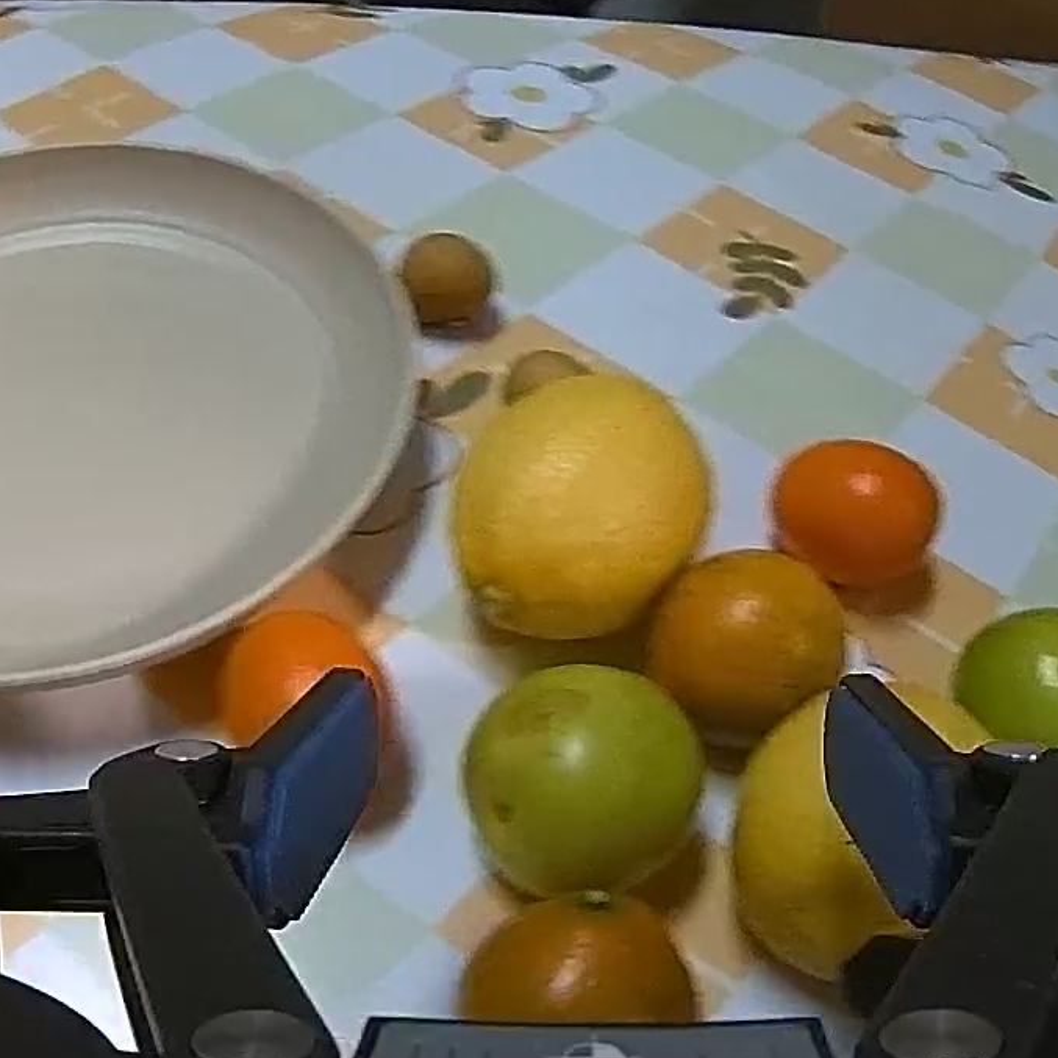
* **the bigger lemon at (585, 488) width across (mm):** 59
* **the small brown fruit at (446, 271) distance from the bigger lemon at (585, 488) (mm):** 109
